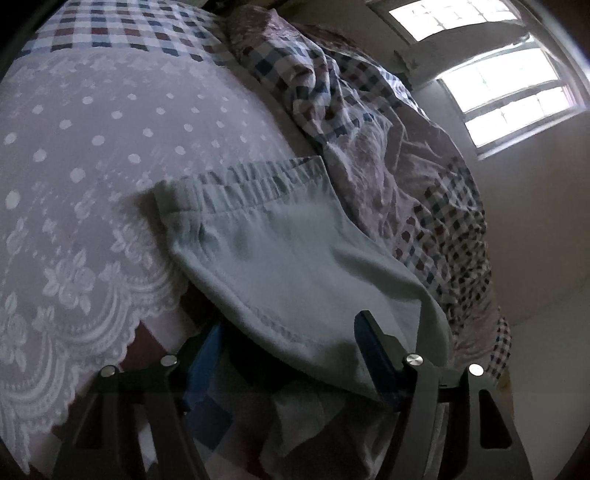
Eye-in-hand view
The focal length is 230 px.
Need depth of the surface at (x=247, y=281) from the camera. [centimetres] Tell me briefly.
The surface at (x=247, y=281) sits 13.2 centimetres from the camera.

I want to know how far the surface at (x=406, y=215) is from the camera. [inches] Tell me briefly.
From where the picture was taken, the surface at (x=406, y=215) is about 16.1 inches away.

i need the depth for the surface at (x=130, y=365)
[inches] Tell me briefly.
The camera is separated from the surface at (x=130, y=365) by 2.7 inches.

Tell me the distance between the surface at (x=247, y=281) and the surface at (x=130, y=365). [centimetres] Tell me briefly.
The distance of the surface at (x=247, y=281) from the surface at (x=130, y=365) is about 8.1 centimetres.

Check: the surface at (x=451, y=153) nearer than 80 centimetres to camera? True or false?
True

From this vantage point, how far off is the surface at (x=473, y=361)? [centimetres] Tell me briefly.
Along the camera's viewing axis, the surface at (x=473, y=361) is 56.9 centimetres out.

